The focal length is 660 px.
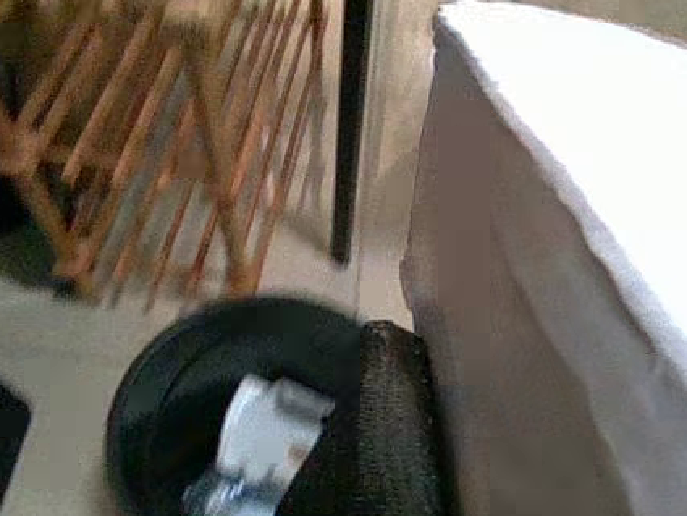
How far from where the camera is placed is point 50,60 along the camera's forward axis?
0.654 m

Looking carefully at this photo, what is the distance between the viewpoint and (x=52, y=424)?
739mm

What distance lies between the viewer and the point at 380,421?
0.066m

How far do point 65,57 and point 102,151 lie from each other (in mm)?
91

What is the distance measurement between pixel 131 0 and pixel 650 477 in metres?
0.495

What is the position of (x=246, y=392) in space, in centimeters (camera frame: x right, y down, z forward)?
(-9.7, 13.4, 65.0)

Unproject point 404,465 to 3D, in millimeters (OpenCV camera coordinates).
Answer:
(6, 20, 62)

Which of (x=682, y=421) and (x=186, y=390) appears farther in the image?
(x=186, y=390)

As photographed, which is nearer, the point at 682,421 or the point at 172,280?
the point at 682,421

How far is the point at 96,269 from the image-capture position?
839mm

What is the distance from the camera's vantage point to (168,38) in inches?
18.68

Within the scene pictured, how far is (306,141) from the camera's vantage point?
0.989m

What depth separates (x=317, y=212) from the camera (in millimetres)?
914

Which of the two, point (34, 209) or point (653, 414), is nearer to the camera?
point (653, 414)

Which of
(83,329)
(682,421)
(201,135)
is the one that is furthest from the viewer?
(83,329)

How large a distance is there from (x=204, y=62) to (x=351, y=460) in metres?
0.471

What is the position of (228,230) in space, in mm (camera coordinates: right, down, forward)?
(-113, -26, 653)

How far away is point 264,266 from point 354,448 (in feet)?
2.648

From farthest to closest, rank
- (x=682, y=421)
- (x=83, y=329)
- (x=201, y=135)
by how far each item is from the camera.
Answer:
(x=83, y=329)
(x=201, y=135)
(x=682, y=421)

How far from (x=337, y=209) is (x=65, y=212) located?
0.292 meters

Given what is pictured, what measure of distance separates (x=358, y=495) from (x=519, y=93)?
0.045m

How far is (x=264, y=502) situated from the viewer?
2.017ft

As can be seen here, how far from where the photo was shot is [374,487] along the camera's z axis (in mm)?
59
